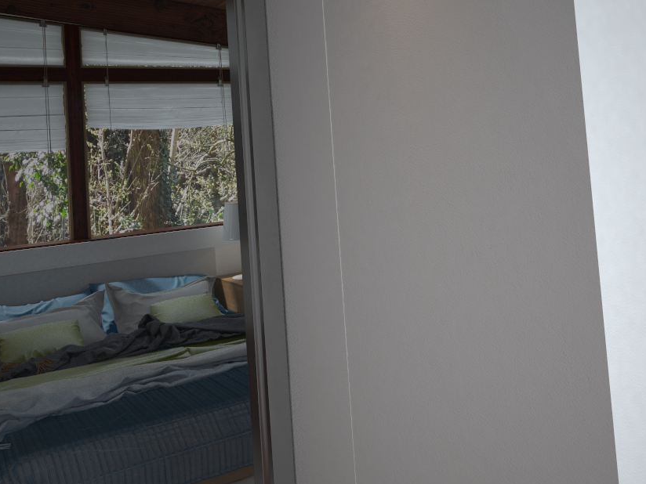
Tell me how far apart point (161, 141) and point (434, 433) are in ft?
15.7

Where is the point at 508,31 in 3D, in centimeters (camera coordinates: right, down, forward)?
(23, -26, 82)

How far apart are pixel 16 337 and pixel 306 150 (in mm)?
3519

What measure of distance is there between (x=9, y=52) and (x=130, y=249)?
169 centimetres

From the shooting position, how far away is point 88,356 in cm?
396

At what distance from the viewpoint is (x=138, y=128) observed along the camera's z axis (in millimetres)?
5354

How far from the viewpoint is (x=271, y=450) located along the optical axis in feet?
4.79

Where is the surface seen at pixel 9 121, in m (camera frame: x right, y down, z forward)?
(-2.25, -0.87, 4.91)

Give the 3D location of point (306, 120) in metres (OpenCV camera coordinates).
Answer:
(-0.03, -0.23, 1.29)

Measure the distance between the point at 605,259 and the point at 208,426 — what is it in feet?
8.83

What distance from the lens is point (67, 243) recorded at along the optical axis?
5103 millimetres

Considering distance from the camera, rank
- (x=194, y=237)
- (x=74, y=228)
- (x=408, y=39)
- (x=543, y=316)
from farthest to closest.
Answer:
(x=194, y=237), (x=74, y=228), (x=408, y=39), (x=543, y=316)

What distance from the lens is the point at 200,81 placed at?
560 centimetres

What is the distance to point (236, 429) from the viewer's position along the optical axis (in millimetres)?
3233

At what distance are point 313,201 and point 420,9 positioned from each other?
0.46 m

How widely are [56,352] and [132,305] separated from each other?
29.2 inches

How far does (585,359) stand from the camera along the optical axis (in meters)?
0.80

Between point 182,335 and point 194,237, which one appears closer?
point 182,335

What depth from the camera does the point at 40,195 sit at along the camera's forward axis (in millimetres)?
5088

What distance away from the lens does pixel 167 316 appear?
466 cm

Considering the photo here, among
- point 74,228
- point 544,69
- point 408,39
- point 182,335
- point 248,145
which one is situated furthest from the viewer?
point 74,228

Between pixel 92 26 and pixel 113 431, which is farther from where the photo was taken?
pixel 92 26

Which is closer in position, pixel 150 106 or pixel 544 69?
pixel 544 69
